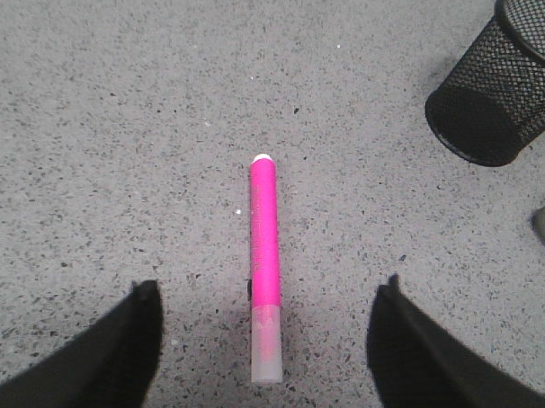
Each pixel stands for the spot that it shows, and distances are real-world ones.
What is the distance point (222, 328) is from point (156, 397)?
1.74 inches

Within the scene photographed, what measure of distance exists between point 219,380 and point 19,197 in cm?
14.4

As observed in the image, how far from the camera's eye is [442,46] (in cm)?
40.6

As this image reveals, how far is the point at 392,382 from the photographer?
0.327 ft

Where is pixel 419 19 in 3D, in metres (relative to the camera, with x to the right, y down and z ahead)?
(0.140, -0.176, 0.419)

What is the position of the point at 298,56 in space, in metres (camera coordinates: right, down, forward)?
(0.021, -0.119, 0.352)

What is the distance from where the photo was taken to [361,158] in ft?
1.03

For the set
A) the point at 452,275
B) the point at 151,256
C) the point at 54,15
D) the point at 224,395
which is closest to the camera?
the point at 224,395

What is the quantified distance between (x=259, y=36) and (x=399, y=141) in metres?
0.14

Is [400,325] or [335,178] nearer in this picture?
[400,325]

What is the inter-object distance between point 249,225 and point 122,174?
0.08 m

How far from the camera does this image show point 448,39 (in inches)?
16.26

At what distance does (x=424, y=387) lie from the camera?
8.4 cm

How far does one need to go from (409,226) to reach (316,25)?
19.5 centimetres

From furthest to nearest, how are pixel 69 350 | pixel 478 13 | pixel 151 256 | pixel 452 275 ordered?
pixel 478 13 → pixel 452 275 → pixel 151 256 → pixel 69 350

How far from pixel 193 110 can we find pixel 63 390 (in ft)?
0.82

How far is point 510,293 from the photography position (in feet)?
0.94

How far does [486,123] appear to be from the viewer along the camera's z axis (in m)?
0.31

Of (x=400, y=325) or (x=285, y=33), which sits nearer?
(x=400, y=325)

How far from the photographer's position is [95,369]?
2.87 inches

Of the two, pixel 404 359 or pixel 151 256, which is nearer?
pixel 404 359

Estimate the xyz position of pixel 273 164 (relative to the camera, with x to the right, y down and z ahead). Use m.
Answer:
(0.001, -0.025, 0.279)

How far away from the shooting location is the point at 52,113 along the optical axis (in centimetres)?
27.2
